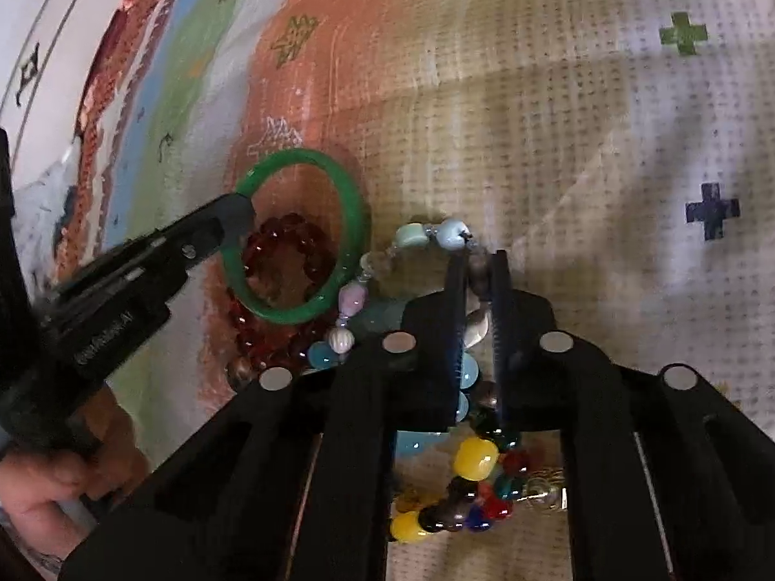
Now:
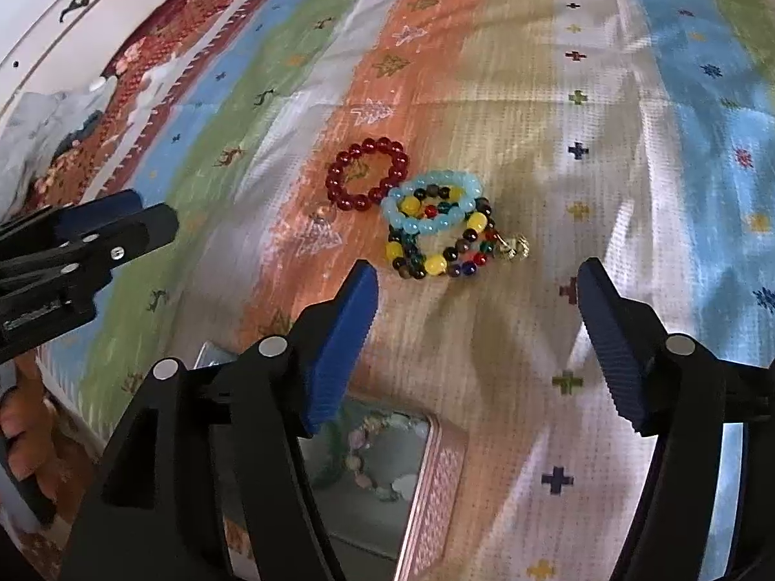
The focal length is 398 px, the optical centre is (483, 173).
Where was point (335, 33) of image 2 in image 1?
[240, 1]
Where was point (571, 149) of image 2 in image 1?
[694, 210]
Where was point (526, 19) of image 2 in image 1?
out of view
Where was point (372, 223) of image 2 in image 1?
hidden
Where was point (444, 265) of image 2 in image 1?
[426, 536]
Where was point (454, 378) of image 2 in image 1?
out of view
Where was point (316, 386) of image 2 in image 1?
on the gripper
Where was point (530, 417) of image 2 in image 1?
out of view
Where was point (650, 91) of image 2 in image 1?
out of view
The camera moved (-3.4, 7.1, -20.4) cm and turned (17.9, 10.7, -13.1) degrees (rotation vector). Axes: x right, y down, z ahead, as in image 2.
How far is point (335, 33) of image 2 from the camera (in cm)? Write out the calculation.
Match in image 1: (240, 1)
Lens distortion: too large to triangulate
Estimated depth ≈ 46.4 cm
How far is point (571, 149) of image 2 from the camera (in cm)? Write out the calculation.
Match in image 1: (694, 210)
Lens distortion: too large to triangulate
Estimated depth ≈ 30.1 cm
